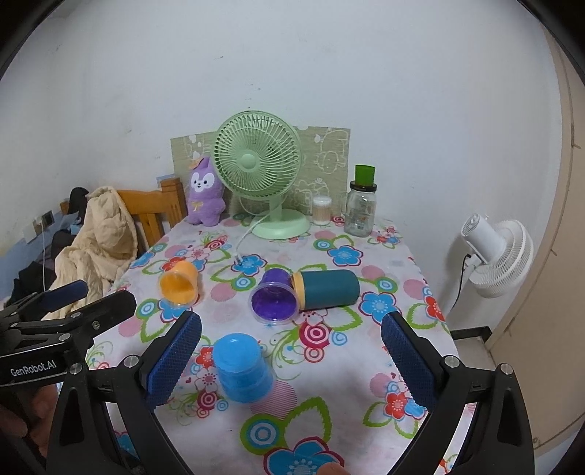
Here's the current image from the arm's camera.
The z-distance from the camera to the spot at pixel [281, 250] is 54.3 cm.
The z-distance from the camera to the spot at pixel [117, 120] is 58.8 cm.
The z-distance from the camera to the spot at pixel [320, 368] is 27.6 cm.
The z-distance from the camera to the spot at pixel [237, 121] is 42.8 cm.
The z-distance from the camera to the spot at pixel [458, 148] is 53.7 cm.
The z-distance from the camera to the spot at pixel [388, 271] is 46.1 cm.
